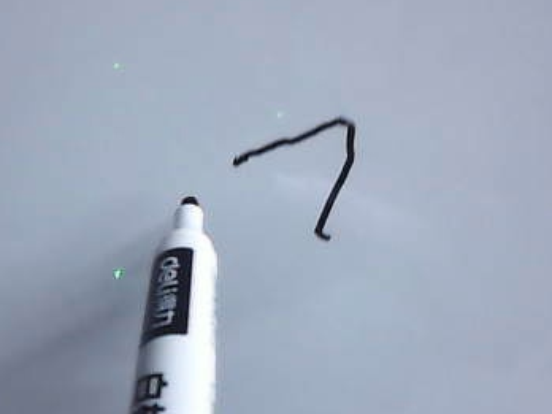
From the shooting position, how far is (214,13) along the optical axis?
0.193 metres

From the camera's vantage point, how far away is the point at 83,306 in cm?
22.4

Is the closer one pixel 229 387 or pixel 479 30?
pixel 479 30

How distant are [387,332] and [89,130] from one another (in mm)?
104

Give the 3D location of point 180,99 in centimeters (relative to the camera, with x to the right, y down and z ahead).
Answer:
(-2.7, -3.0, 20.1)

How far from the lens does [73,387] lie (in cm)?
23.1

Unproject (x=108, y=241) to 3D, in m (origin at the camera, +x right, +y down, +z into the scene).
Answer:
(-0.051, 0.011, 0.217)

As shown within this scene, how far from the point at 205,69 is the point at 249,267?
0.056 metres

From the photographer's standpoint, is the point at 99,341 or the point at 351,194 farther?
the point at 99,341

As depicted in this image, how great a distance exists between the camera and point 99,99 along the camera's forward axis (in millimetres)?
209

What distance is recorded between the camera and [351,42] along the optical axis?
18.3 centimetres

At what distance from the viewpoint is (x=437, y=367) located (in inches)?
7.51

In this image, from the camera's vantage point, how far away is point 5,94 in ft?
0.703

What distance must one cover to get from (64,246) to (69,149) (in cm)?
3.1

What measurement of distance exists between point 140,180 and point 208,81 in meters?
0.036

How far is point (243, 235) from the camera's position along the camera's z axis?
0.202 metres

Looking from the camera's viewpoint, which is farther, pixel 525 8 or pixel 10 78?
pixel 10 78

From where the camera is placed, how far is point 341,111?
18.7 centimetres

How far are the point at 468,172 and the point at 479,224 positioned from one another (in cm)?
1.3

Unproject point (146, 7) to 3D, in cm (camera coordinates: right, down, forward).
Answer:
(-3.6, -5.5, 19.9)

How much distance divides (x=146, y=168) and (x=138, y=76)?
0.026 m
